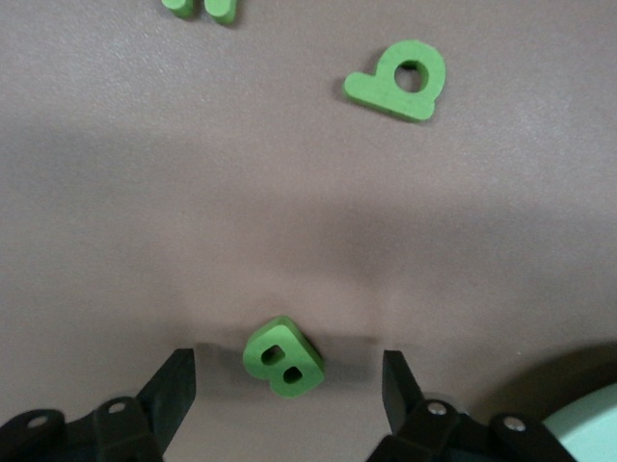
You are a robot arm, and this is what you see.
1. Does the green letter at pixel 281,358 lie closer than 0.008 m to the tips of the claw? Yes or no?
no
